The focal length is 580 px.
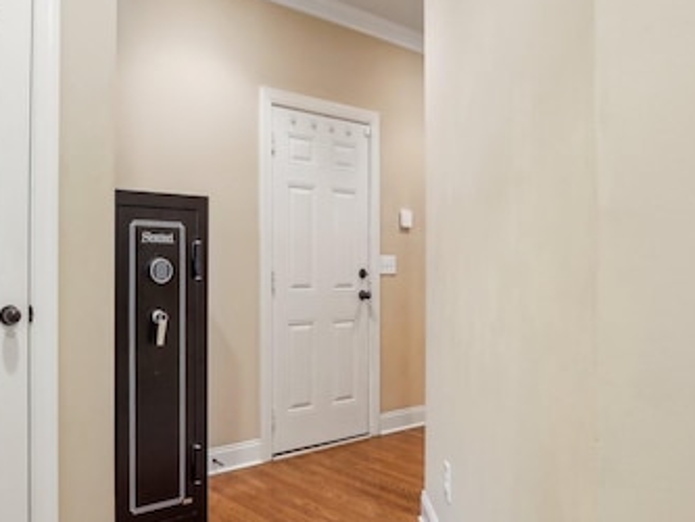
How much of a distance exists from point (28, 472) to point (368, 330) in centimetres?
252

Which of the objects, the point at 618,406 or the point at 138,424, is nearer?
the point at 618,406

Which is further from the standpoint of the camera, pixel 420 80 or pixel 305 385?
pixel 420 80

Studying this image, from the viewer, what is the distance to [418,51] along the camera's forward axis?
4.37m

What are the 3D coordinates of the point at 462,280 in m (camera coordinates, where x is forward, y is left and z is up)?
(1.93, -0.34, -0.07)

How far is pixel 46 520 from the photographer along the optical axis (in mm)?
1718

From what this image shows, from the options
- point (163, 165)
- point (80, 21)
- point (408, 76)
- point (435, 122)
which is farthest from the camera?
point (408, 76)

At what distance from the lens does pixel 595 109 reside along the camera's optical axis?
92 centimetres

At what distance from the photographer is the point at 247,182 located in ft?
10.7

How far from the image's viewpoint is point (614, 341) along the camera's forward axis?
33.4 inches

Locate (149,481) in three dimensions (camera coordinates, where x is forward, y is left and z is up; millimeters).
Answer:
(2221, 811, -900)

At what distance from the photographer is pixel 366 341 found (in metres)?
3.91

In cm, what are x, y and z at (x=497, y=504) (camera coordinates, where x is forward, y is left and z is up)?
(146, -35, -59)

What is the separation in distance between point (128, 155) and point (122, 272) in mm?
805

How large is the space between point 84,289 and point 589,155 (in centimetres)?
158

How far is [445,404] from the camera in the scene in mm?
2188

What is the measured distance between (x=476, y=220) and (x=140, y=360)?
1.39 metres

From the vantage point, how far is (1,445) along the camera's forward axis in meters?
1.65

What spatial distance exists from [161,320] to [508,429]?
4.76 ft

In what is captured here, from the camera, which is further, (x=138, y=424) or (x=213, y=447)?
(x=213, y=447)

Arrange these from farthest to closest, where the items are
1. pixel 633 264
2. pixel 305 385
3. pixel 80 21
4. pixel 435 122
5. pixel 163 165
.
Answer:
1. pixel 305 385
2. pixel 163 165
3. pixel 435 122
4. pixel 80 21
5. pixel 633 264

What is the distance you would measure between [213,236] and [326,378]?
1180 millimetres

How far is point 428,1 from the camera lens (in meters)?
2.59
